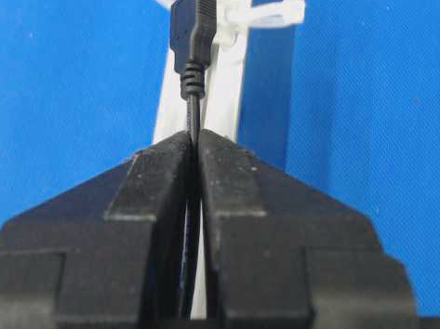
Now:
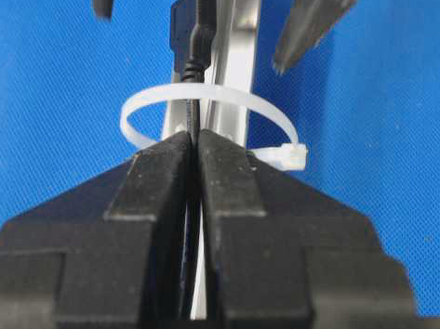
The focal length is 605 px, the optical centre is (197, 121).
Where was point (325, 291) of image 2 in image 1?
on the gripper
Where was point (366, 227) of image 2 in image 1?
on the gripper
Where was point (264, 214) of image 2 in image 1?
on the gripper
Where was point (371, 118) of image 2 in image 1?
[364, 1]
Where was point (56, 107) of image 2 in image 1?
out of view
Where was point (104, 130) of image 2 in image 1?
[125, 10]
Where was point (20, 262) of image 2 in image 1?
on the gripper
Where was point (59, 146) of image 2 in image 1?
[84, 22]
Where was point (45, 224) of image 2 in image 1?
on the gripper
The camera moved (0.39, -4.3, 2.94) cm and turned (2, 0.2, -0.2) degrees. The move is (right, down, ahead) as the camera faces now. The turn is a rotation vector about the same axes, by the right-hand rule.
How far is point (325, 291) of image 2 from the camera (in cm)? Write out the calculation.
Same point in image 1: it moves with the camera, so can't triangulate
Depth by eye ~ 6.9 cm
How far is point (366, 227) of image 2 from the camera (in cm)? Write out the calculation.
Same point in image 1: it moves with the camera, so can't triangulate
Depth by eye ~ 8.4 cm
